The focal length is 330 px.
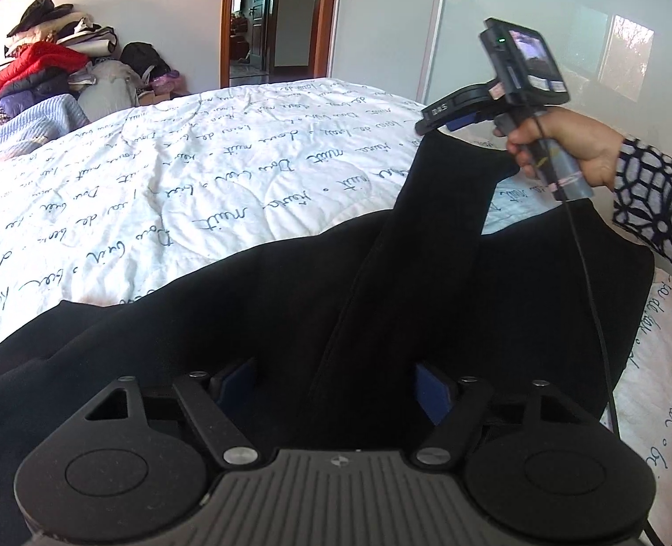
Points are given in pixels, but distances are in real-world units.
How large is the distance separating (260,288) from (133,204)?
17.3 centimetres

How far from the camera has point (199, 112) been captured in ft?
1.456

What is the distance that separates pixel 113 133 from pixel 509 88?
527mm

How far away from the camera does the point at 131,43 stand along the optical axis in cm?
152.4

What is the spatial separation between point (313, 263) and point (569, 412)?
0.146 meters

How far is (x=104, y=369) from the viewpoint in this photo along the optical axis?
12.3 cm

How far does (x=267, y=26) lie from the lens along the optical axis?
3.173 metres

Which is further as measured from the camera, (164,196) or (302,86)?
(302,86)

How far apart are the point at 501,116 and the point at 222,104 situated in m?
0.429

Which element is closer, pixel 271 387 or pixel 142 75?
pixel 271 387

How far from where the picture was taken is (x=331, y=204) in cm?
26.4

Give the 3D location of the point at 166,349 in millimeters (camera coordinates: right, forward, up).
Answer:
(-81, 138, -36)

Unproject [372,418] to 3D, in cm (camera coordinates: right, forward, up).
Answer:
(1.5, 12.5, -6.0)

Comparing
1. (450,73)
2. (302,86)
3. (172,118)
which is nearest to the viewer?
(172,118)

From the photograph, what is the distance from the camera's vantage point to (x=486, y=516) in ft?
0.128

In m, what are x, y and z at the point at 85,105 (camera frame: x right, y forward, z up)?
(-1.446, 1.291, 0.983)

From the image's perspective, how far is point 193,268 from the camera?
200mm

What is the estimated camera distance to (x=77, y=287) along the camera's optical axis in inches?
6.96

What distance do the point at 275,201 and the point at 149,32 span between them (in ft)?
8.089

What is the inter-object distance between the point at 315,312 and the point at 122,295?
12.7 cm

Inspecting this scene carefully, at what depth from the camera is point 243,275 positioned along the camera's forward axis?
17.4 centimetres

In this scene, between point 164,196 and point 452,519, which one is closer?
point 452,519

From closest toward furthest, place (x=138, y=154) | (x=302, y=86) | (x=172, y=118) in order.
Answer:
1. (x=138, y=154)
2. (x=172, y=118)
3. (x=302, y=86)
